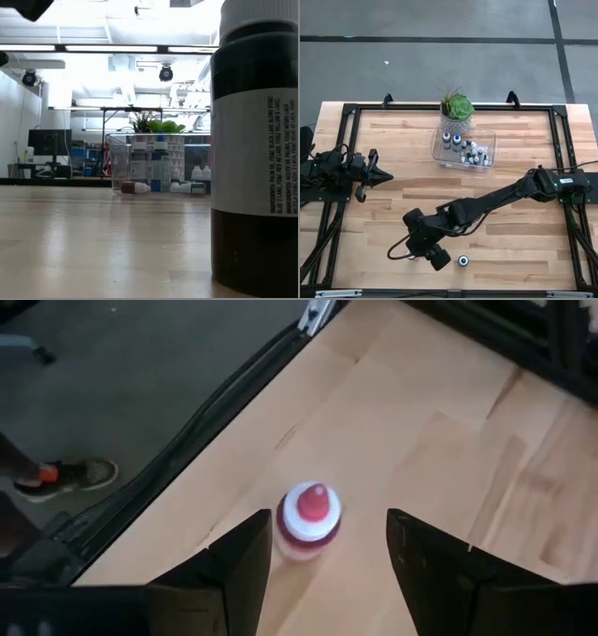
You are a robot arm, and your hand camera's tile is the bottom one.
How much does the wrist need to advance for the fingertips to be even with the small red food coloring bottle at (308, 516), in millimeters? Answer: 23 mm more.
